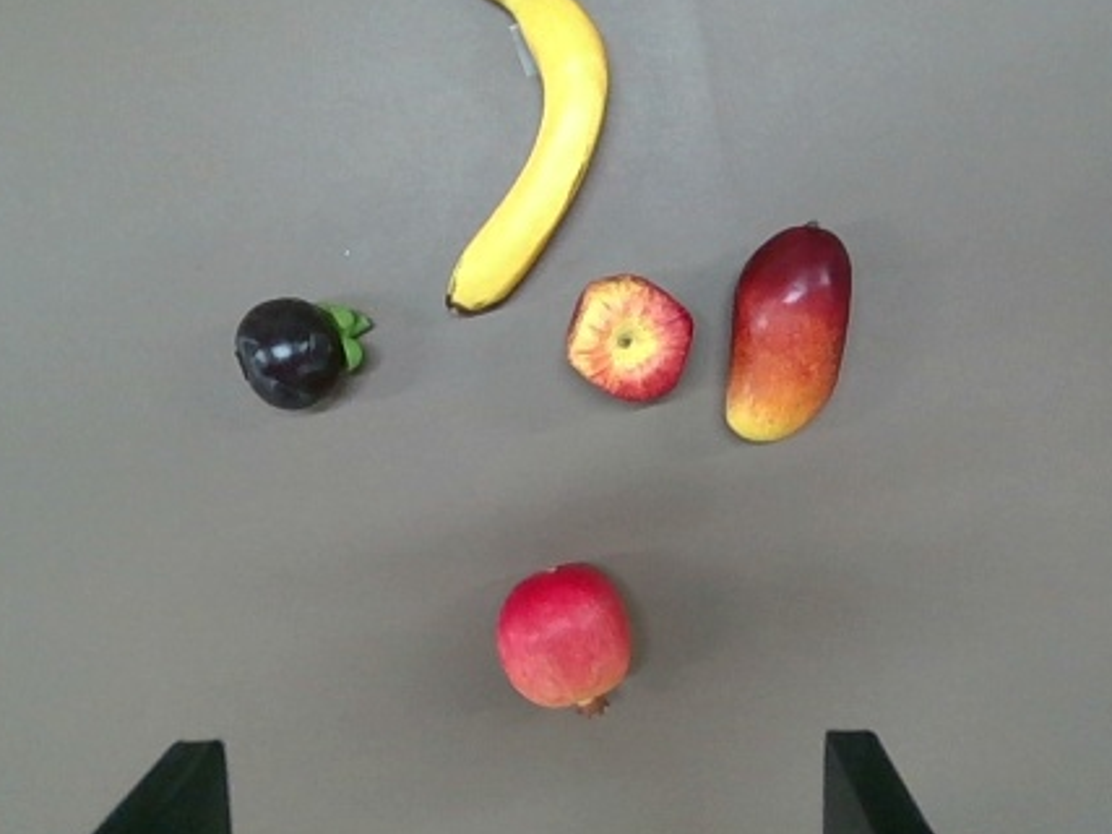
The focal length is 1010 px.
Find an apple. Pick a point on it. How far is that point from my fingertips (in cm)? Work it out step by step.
Where the fingertips would meet: pixel (533, 758), depth: about 16.4 cm
Apple: pixel (631, 327), depth: about 54.0 cm
Ahead = object depth - fingertip depth = 54.0 - 16.4 = 37.6 cm
Right of the fingertips: about 2.9 cm
Down from the fingertips: about -8.8 cm
Straight-line distance = sqrt(ahead^2 + right^2 + down^2) = sqrt(37.6^2 + 2.9^2 + (-8.8)^2) = 38.7 cm
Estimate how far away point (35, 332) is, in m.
0.596
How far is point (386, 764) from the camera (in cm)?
63.1
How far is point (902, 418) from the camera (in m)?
0.599
